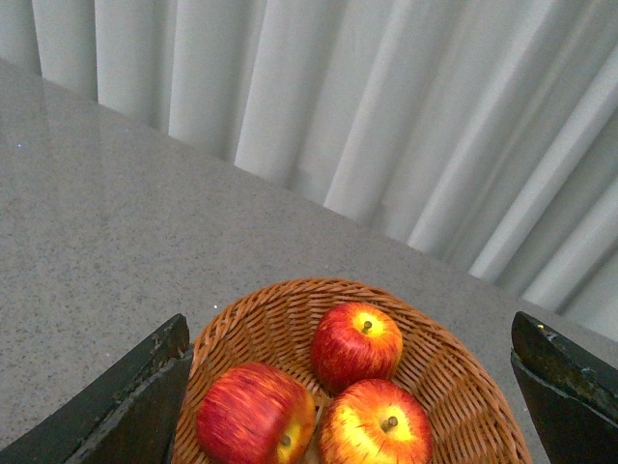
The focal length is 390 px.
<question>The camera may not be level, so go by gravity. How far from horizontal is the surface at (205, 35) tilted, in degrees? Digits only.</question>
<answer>88</answer>
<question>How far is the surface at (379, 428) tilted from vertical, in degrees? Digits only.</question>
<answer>85</answer>
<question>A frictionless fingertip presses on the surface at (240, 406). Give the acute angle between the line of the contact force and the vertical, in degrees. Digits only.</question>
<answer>32</answer>
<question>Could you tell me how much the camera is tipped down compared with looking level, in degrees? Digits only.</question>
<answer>31</answer>
